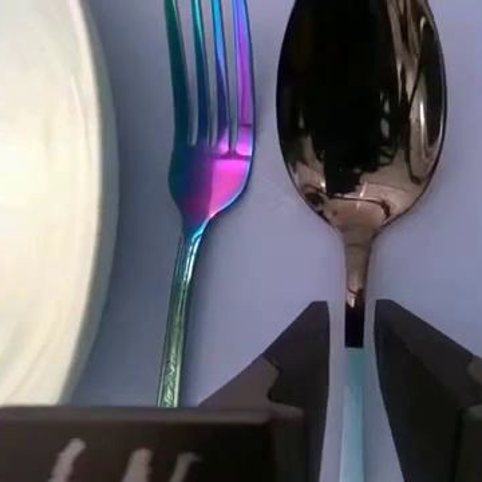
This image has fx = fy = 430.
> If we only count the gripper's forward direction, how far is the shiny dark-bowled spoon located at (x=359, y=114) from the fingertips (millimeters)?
Roughly 10 mm.
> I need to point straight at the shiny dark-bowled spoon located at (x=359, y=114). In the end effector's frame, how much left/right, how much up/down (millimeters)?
Move 2 mm right and 48 mm up.
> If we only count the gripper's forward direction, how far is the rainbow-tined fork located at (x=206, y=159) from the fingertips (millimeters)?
Roughly 26 mm.
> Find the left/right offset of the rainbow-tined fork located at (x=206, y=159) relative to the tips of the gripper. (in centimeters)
Approximately 3.9 cm left.
